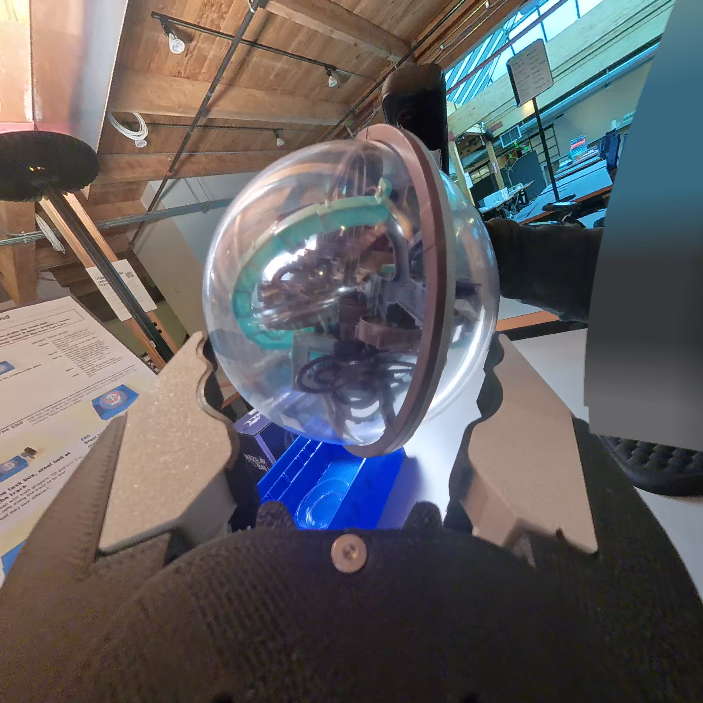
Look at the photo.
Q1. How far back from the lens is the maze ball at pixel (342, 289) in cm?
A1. 10.2 centimetres from the camera.

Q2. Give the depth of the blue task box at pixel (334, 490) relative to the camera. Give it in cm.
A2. It's roughly 57.4 centimetres from the lens.

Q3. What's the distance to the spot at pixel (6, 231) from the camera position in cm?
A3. Maybe 304.7 centimetres.

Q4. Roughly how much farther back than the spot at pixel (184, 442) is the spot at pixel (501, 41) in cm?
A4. 467.9 centimetres farther.

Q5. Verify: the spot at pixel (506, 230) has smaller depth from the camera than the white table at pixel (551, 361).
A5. Yes.

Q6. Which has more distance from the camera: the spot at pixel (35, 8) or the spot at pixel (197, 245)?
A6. the spot at pixel (197, 245)

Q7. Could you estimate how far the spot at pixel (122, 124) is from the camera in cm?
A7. Maybe 295.8 centimetres.

